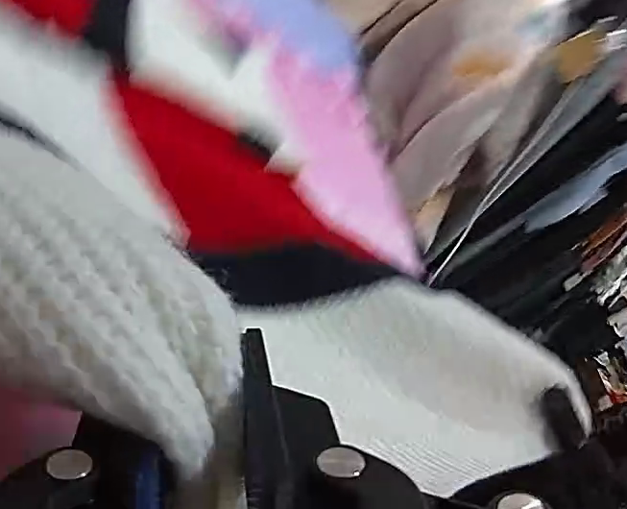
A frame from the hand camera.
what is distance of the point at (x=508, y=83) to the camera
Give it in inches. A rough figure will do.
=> Somewhere near 41 inches.
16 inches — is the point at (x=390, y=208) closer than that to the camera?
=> no
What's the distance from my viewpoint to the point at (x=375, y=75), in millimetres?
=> 1091 millimetres from the camera.
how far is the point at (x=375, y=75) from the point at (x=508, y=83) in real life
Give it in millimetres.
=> 256 millimetres or so.
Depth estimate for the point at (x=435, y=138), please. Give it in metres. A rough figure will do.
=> Approximately 1.05 metres.
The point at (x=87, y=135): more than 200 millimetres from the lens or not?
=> yes
